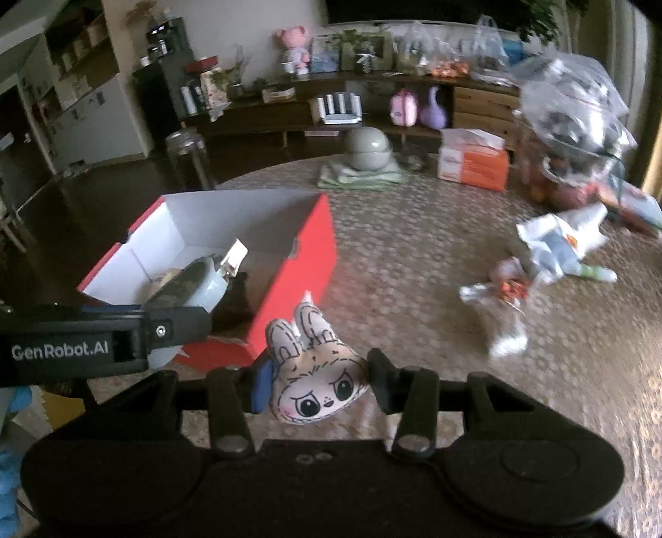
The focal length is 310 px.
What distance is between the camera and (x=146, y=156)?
2531 mm

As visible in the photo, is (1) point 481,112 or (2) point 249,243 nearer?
(2) point 249,243

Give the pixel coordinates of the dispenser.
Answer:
(195, 282)

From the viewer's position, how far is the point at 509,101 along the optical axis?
1.166m

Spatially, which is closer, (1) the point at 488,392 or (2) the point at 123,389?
(1) the point at 488,392

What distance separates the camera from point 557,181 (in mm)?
404

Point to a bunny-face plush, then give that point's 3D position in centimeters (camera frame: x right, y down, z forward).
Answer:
[315, 373], at (-0.4, 3.5, 11.8)

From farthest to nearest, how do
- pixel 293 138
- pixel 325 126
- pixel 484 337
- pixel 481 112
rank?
pixel 293 138 → pixel 325 126 → pixel 481 112 → pixel 484 337

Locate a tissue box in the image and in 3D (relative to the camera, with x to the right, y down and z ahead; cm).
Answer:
(471, 161), at (26.6, -22.1, 48.2)

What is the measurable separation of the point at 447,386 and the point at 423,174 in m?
0.562

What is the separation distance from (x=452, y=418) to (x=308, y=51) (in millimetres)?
2209

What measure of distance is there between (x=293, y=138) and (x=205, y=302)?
2148mm

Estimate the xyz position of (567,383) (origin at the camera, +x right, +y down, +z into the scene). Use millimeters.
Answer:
(267, 110, 248)

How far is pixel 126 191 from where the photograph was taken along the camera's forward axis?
213.5cm

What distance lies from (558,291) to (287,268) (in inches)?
14.01

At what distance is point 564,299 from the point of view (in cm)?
32.0

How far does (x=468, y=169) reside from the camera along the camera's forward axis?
496 millimetres

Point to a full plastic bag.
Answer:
(575, 137)

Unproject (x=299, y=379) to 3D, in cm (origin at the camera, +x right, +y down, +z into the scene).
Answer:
(-1.0, 3.8, 11.7)

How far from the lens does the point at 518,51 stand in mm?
1100

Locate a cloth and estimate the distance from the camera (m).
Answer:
(360, 178), 0.557 m

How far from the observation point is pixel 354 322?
0.352 m
